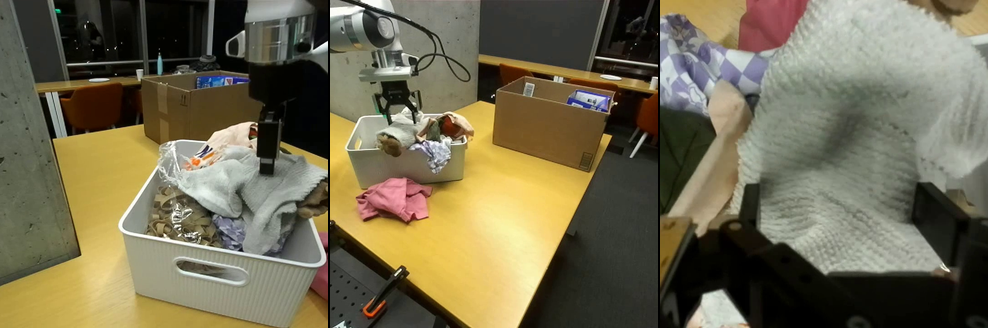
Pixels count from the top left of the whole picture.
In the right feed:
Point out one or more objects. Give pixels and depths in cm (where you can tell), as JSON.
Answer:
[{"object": "checkered purple cloth", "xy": [671, 69], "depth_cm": 19.2}, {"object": "towel", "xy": [840, 159]}]

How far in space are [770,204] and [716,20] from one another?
26.3cm

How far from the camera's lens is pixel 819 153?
0.160 meters

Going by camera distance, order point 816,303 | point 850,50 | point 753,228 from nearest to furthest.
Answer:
point 816,303
point 753,228
point 850,50

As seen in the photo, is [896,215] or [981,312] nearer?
[981,312]

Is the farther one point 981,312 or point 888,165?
point 888,165

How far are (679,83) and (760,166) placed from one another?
84 millimetres

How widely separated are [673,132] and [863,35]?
0.115 m

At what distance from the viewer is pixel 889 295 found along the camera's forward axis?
0.290 feet

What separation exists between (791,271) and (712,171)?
9.2 cm

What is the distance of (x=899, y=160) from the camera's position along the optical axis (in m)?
0.155

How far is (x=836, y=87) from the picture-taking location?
0.151 meters

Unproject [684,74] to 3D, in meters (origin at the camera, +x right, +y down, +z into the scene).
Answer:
(-0.084, -0.054, 0.192)

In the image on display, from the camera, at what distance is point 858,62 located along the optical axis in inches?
5.83

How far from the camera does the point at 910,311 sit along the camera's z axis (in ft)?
0.276

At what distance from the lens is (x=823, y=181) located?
0.532 ft

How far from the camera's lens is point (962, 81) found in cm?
15.9

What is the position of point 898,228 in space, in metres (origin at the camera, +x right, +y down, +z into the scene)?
(0.034, 0.030, 0.161)
